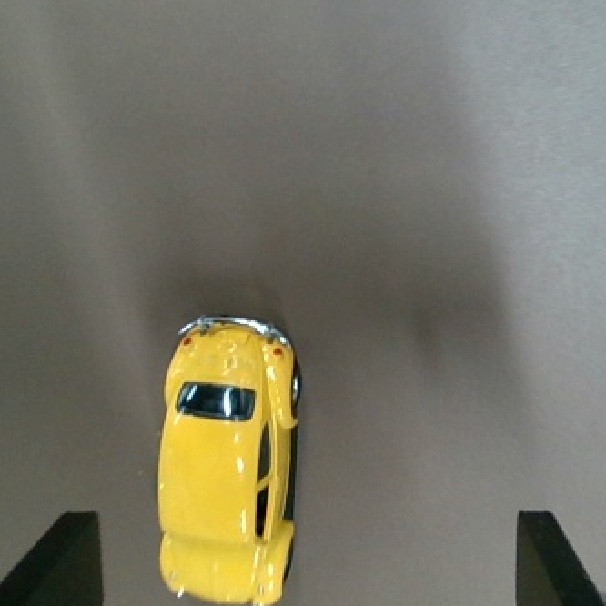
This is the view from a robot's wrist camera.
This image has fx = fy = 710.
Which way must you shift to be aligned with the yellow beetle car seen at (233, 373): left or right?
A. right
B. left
B.
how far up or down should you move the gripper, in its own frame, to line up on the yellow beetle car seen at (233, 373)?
up: 1.7 cm
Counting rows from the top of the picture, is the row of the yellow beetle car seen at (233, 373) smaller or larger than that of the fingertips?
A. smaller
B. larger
A.
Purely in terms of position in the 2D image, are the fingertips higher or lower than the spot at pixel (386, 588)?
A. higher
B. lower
A.
